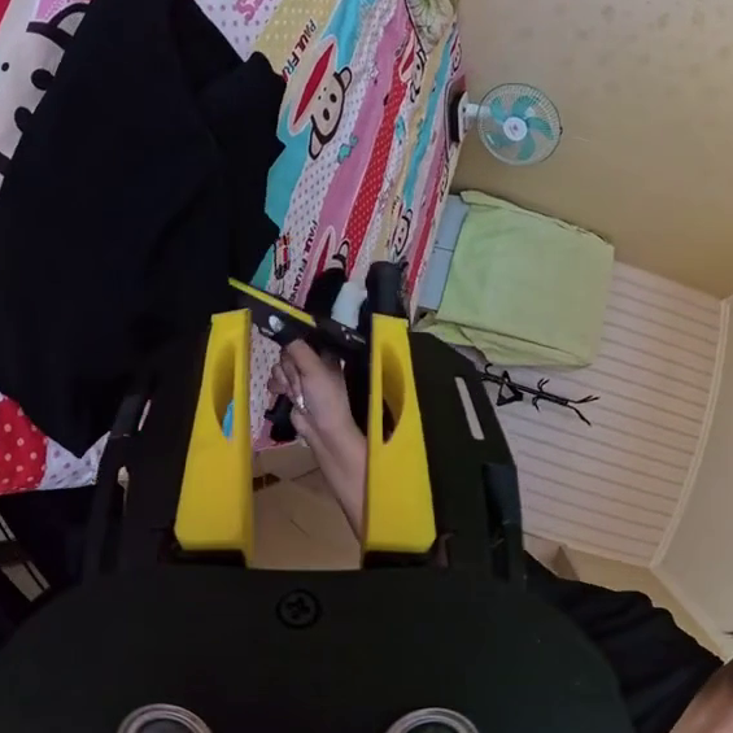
- Can you tell how far point (x=636, y=247) is from the camera?
- 7.0 ft.
- How far is point (x=606, y=345) from me, looking through this camera?
- 8.1 ft.
- How much extra distance from the camera does point (x=513, y=312) have compared with point (x=144, y=206)?
- 6.8 ft.
- When you look at this picture and think about how far things are from the camera, which would you say is nearer, point (x=550, y=289) or point (x=468, y=30)?
- Point (x=468, y=30).
- distance point (x=606, y=345) and point (x=144, y=206)
- 9.8 ft.
- depth from camera for point (x=362, y=88)
- 2.0 ft.
